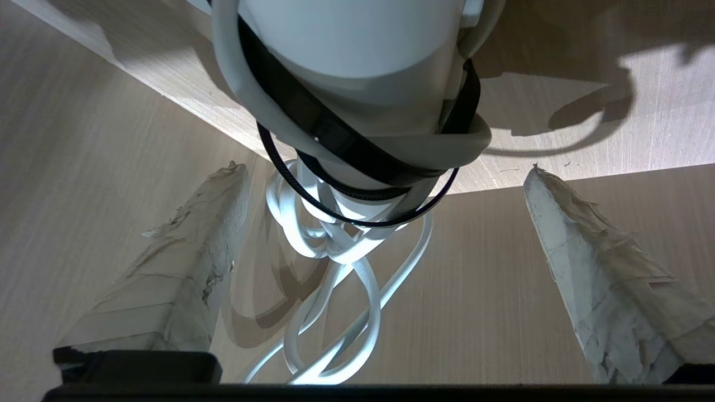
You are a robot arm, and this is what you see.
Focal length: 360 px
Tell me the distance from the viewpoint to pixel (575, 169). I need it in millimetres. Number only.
163

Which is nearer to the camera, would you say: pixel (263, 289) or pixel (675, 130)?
pixel (675, 130)

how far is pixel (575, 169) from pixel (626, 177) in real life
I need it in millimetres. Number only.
21

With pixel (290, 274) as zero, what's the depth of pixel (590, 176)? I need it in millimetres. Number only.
-27

